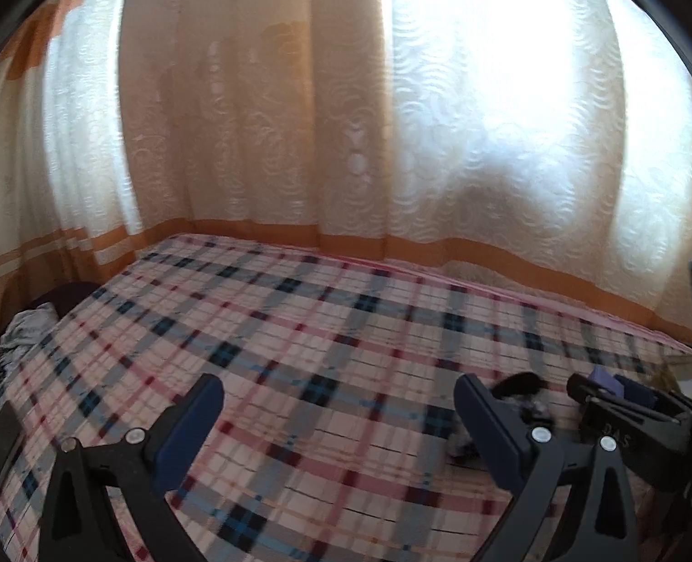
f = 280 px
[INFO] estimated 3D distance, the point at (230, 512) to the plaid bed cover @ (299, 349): 13.4 centimeters.
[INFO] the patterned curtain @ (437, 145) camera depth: 23.8 centimeters.
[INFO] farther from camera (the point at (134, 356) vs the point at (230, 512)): The point at (134, 356).
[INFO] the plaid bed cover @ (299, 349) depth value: 21.3 centimeters.
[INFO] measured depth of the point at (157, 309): 24.6 centimeters.
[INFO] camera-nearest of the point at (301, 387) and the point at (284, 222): The point at (301, 387).
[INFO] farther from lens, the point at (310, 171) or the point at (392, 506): The point at (310, 171).
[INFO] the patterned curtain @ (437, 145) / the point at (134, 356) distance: 34.4 centimeters.
